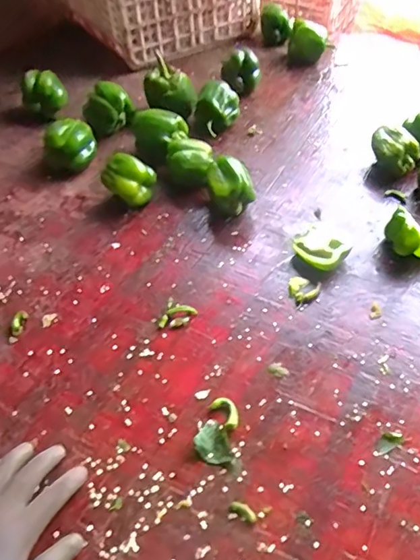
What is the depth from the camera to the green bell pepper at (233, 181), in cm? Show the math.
Edges: (229, 155), (229, 216)
Actual size across the line of sight ≈ 9.1 cm
Size in the image = 216 - 155 = 61 px
Focal length ≈ 470 px
Distance from the camera = focal length · actual size / size in the image = 470 · 9.1 / 61 = 70.1 cm
